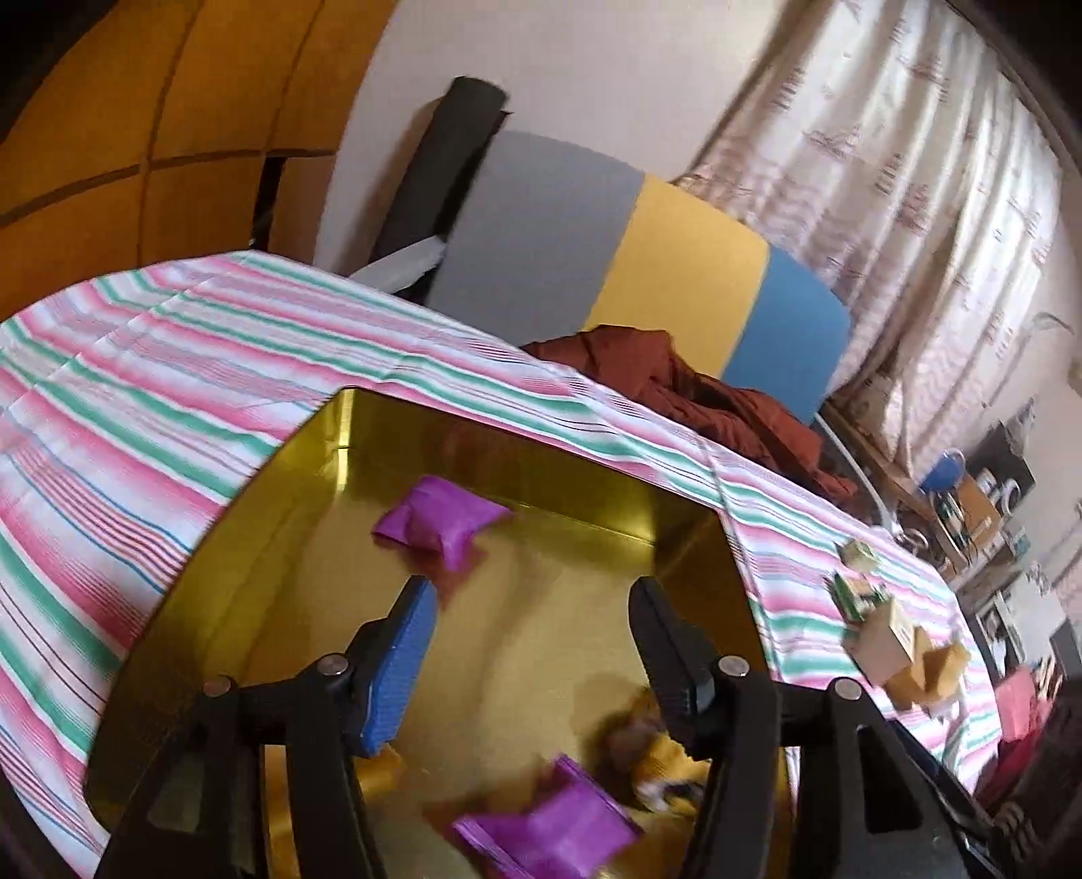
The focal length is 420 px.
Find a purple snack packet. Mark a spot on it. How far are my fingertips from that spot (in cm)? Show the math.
Where the fingertips would meet: at (530, 580), depth ≈ 13.1 cm
Purple snack packet: at (441, 517), depth ≈ 22.1 cm
Ahead = object depth − fingertip depth = 22.1 − 13.1 = 9.0 cm
Right of the fingertips ≈ -4.9 cm
Down from the fingertips ≈ -1.0 cm
Straight-line distance = √(ahead² + right² + down²) = √(9.0² + (-4.9)² + (-1.0)²) = 10.3 cm
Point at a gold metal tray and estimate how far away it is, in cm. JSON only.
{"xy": [531, 667], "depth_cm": 19.9}
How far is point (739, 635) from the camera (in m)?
0.206
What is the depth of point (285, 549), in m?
0.195
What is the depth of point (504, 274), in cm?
87.9
